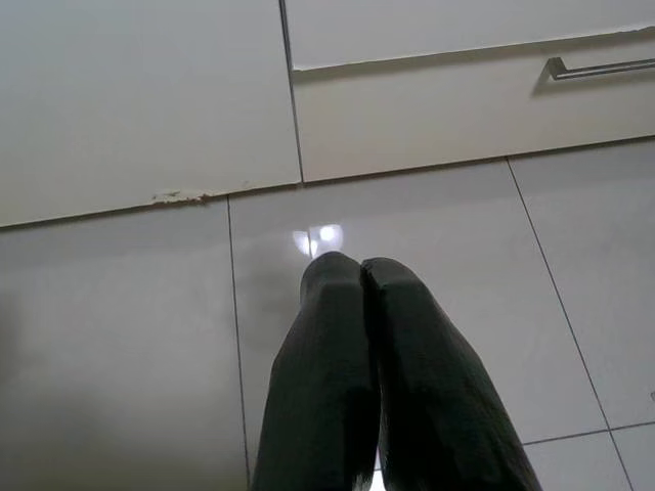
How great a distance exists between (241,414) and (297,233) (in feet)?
1.021

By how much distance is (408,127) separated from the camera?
0.612 m

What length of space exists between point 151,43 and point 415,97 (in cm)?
32.6

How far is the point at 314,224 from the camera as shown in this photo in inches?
28.93

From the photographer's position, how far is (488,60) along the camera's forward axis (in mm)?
503

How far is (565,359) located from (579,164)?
402 millimetres

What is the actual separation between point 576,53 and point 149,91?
1.732ft

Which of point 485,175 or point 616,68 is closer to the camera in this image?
point 616,68

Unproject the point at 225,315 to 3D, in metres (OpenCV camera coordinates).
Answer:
(-0.172, 0.120, 0.689)

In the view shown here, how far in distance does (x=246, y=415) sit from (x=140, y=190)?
400 mm

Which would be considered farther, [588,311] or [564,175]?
[564,175]

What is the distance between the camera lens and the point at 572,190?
2.624 feet

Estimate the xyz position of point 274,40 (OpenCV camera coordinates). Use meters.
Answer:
(-0.056, -0.217, 0.430)

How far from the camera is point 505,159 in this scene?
2.674 ft

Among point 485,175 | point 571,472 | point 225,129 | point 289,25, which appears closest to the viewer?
point 289,25

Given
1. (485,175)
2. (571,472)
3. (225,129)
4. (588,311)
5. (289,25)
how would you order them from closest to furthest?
(289,25)
(225,129)
(571,472)
(588,311)
(485,175)

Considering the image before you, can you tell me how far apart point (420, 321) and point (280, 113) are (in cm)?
50.5

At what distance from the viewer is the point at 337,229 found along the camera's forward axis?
736 millimetres

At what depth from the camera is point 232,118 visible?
1.726 ft

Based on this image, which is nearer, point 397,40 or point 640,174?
point 397,40

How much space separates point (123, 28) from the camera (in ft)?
1.288

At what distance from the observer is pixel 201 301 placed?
2.287 feet

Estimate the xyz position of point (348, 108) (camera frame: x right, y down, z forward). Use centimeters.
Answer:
(2.8, -18.2, 54.6)
